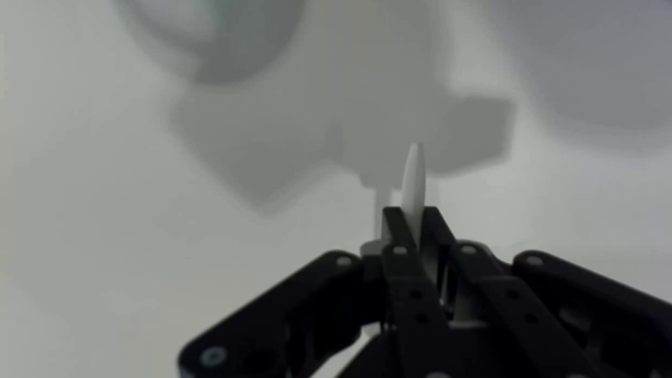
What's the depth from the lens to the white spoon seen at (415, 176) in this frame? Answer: Looks like 16.9 centimetres.
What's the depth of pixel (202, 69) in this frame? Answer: Looks like 21.2 centimetres.
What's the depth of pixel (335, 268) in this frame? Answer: Looks like 11.6 centimetres.
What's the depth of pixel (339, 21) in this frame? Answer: Looks like 19.3 centimetres.
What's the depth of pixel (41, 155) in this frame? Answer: Looks like 24.5 centimetres.
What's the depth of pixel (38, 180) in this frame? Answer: Looks like 25.1 centimetres.
